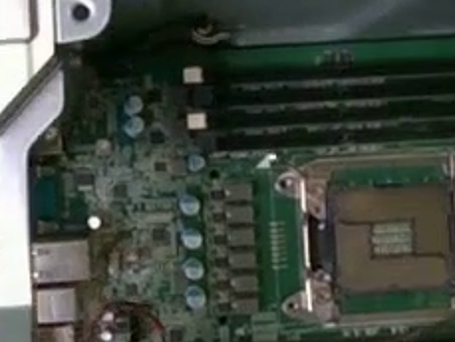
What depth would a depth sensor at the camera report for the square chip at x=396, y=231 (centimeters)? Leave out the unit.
35.8
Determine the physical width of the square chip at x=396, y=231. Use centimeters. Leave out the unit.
5.5
